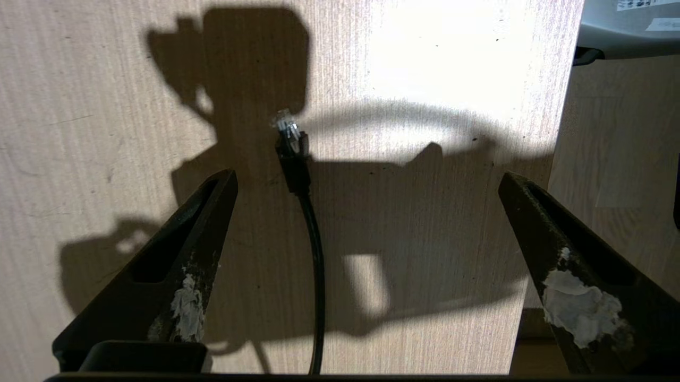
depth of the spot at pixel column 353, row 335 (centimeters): 22.9
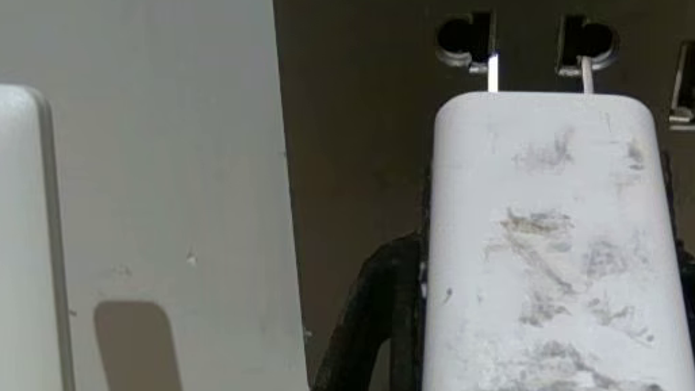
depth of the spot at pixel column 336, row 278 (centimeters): 14.2
